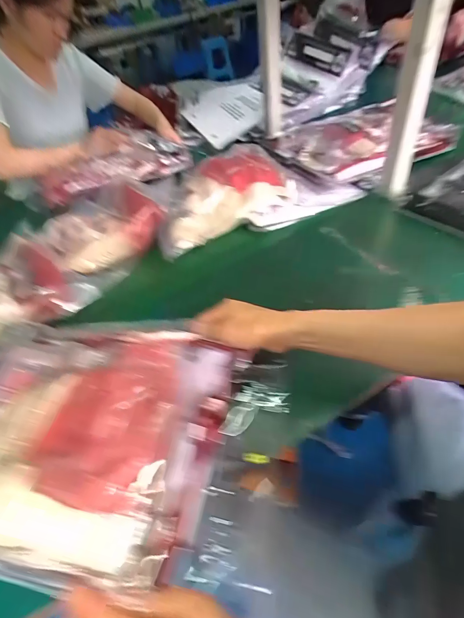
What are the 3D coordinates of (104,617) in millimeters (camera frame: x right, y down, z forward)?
(-103, 250, 268)

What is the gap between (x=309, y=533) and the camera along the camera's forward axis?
0.511 meters

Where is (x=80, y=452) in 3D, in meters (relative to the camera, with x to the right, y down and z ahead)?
(-0.164, 0.155, 0.358)

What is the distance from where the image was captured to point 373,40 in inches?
40.84

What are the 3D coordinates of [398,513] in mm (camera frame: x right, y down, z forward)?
(256, 314, 509)

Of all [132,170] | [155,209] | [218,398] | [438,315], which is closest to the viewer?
[438,315]

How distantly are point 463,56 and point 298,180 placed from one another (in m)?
1.093

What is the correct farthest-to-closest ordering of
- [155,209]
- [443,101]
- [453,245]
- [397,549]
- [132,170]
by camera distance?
[443,101]
[132,170]
[155,209]
[453,245]
[397,549]

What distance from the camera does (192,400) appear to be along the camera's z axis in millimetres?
409

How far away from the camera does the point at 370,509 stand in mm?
520

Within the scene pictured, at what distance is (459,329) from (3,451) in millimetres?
510

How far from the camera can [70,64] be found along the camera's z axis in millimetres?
1007

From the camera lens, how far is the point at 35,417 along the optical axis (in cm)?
39.3

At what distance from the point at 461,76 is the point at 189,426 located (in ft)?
4.402

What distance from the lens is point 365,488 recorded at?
1.759 ft

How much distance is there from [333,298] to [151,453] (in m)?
0.433

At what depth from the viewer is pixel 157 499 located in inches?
13.70

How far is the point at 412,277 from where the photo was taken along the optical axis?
0.590 m

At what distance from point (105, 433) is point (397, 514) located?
45.5 cm

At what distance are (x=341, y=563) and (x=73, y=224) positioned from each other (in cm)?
79.5

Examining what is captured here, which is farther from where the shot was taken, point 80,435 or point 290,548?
point 290,548

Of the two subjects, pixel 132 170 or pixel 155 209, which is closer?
pixel 155 209

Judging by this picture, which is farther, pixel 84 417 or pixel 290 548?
pixel 290 548
